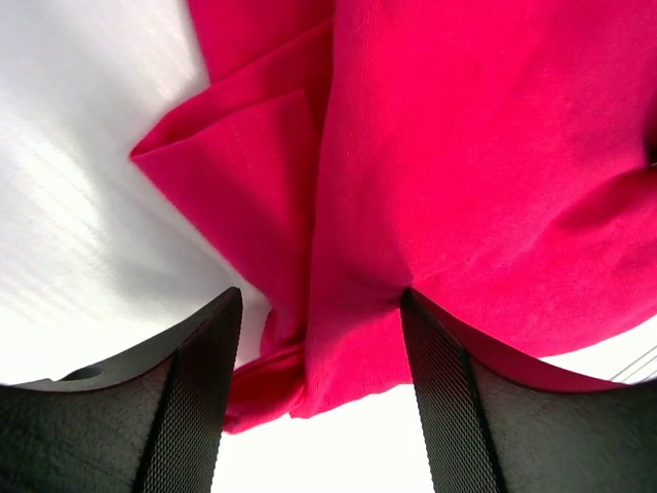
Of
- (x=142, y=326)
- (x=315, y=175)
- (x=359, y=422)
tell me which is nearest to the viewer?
(x=315, y=175)

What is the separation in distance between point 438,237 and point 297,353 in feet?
0.218

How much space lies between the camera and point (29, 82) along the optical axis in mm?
99

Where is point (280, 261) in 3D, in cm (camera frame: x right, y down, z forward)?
(-1.6, 0.4, 13.5)

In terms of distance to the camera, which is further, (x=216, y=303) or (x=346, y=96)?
(x=216, y=303)

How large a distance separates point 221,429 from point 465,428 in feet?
0.237

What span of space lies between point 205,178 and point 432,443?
0.323ft

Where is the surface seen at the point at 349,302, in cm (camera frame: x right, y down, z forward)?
(0.7, 1.8, 13.6)

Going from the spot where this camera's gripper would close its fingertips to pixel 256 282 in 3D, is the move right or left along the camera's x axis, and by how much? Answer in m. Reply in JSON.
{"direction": "left", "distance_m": 0.022}

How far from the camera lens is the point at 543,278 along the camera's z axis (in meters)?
0.157

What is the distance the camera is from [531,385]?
0.204 feet

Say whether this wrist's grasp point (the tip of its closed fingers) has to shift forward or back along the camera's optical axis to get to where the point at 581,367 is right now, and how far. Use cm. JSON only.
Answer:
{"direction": "forward", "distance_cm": 15.7}

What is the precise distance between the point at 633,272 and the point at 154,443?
0.179 metres

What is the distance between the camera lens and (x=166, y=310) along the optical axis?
0.147 m

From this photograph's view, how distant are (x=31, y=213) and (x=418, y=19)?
117mm

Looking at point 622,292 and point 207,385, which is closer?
point 207,385

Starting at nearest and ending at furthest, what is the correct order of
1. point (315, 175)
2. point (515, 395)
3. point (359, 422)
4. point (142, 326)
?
1. point (515, 395)
2. point (315, 175)
3. point (142, 326)
4. point (359, 422)

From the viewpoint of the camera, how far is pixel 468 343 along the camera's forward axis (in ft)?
0.304

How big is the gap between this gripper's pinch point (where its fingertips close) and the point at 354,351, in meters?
0.026

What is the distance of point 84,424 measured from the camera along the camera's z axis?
0.174 ft

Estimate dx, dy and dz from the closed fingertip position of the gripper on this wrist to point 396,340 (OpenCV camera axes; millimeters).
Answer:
(30, 18, 9)

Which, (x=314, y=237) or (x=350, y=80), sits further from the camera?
(x=314, y=237)

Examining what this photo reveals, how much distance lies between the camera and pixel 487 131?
0.383ft

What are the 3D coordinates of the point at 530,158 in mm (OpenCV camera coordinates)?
(62, -28, 124)

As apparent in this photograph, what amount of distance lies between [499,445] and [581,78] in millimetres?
105

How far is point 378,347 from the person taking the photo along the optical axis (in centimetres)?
15.8

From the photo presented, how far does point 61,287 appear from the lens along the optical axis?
0.128 meters
